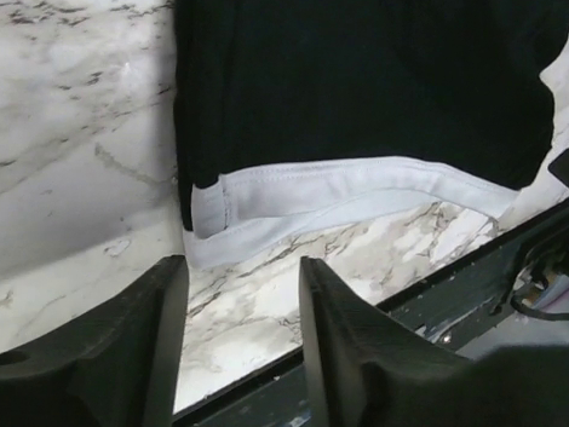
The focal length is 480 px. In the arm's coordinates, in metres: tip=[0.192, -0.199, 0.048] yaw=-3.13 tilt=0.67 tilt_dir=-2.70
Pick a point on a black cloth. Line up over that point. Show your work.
Black cloth: pixel (342, 35)
Spot straight below the gripper: (211, 236)
Gap right in the picture ~ 0.059 m
Gap up in the picture ~ 0.056 m
Picture right, in the arm's axes = (cos(yaw), sin(yaw)) = (cos(-3.13), sin(-3.13)) = (-1.000, -0.012)
Picture up, in the arm's axes = (-sin(yaw), cos(yaw)) = (0.012, -1.000)
Move = gap right * picture right + gap up * picture up = 0.059 * (-1.000, -0.012) + 0.056 * (0.012, -1.000) = (-0.058, -0.057) m
Target = tip + move = (0.192, -0.199) + (-0.058, -0.057) = (0.134, -0.256) m
Length of the move = sqrt((-0.058)**2 + (-0.057)**2) = 0.081 m
Lined up to begin with (within 0.02 m)? 0.081 >= 0.02, so no
